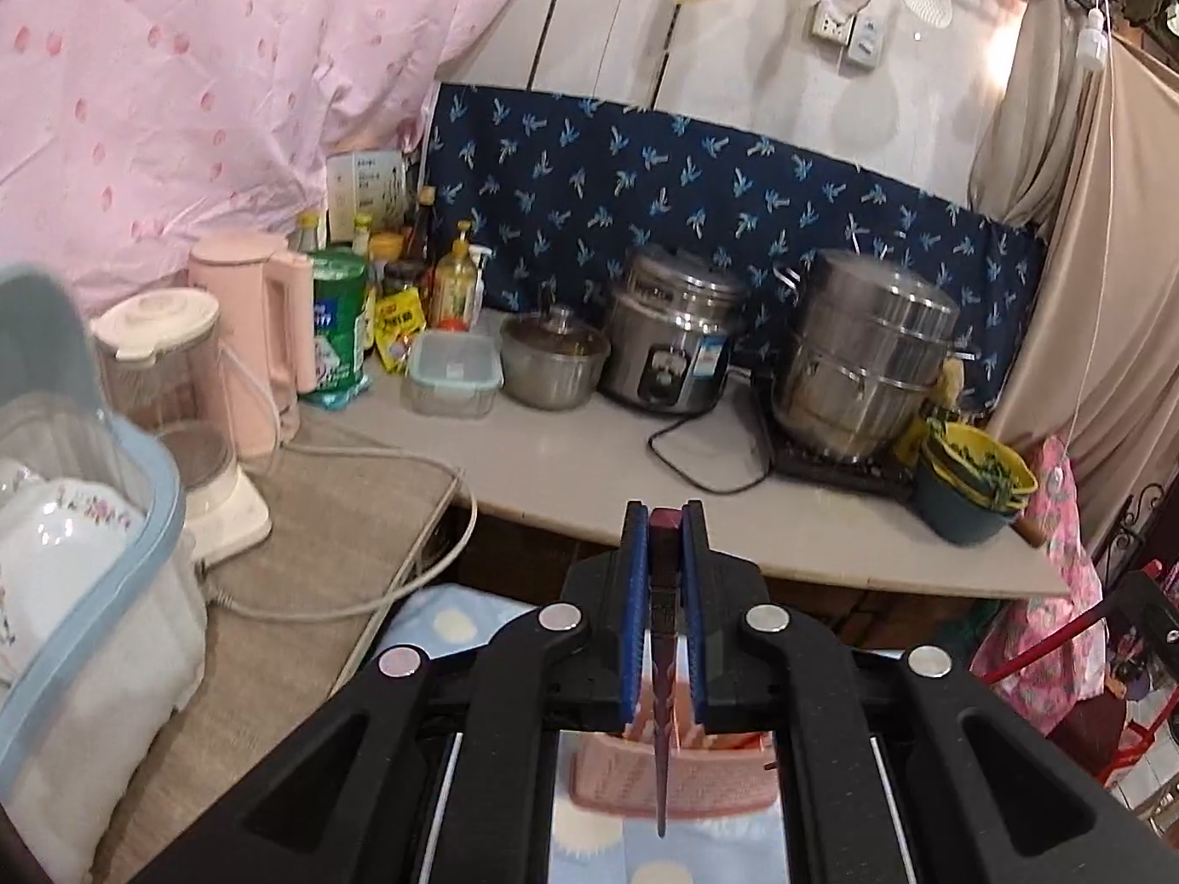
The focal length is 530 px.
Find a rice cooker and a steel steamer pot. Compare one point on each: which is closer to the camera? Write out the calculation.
Rice cooker: pixel (671, 336), depth ≈ 85.2 cm
Steel steamer pot: pixel (867, 354), depth ≈ 76.5 cm
Depths: 76.5 < 85.2
Closer: steel steamer pot
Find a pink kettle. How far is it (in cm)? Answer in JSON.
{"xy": [253, 336], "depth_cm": 43.7}
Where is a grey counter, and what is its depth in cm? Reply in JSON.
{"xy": [577, 474], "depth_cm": 71.4}
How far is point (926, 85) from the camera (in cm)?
100.9
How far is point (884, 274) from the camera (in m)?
0.747
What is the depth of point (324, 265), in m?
0.612
